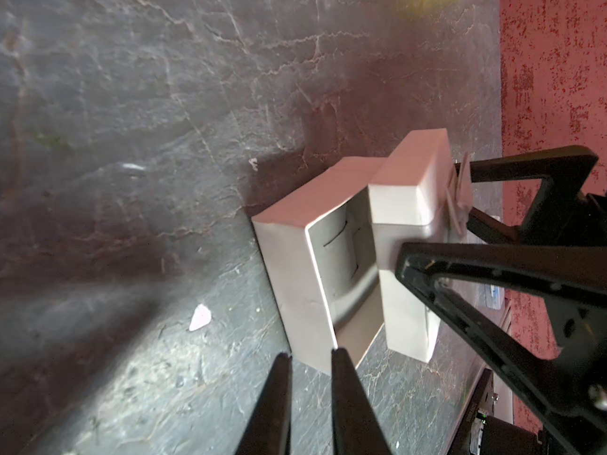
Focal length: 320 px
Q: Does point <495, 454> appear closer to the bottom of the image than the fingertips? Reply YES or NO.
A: YES
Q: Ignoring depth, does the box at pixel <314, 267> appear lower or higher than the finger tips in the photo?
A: higher
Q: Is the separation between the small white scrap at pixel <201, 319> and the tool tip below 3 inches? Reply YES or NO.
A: YES
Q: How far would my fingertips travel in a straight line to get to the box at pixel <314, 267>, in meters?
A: around 0.031 meters
